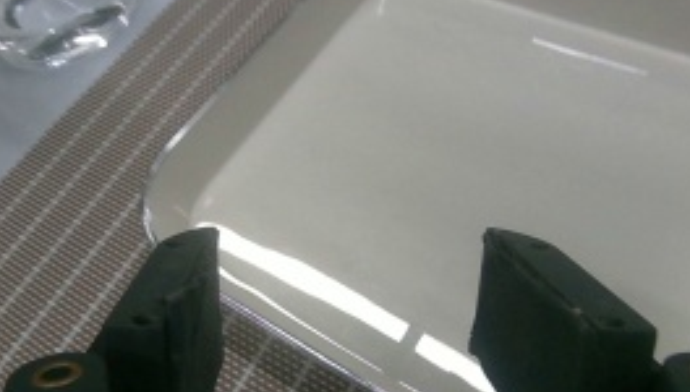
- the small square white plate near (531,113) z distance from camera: 18.2 cm
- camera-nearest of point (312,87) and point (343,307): Point (343,307)
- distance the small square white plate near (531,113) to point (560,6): 4.5 cm
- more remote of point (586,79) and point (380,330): Point (586,79)
